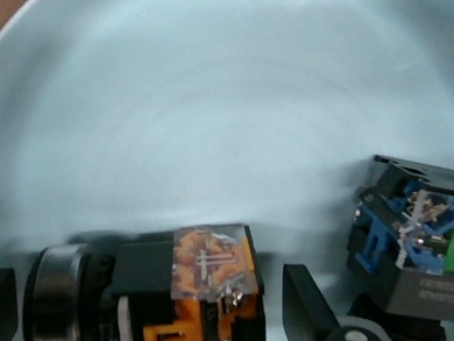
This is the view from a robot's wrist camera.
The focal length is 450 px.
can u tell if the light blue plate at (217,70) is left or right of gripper Right
